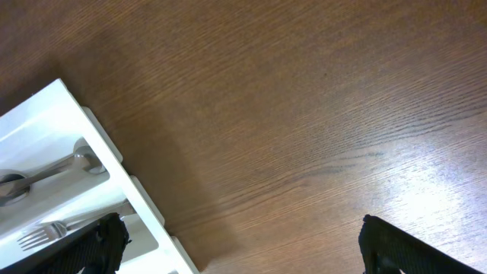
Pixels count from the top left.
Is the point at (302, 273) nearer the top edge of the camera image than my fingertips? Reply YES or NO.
NO
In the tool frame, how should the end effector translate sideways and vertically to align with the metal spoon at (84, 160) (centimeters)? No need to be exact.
21 cm to the left and 9 cm down
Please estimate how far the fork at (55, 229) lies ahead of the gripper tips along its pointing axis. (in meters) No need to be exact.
~0.19 m
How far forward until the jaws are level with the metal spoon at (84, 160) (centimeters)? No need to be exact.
~20 cm
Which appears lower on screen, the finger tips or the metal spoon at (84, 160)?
the finger tips
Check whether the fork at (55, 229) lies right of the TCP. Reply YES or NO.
NO
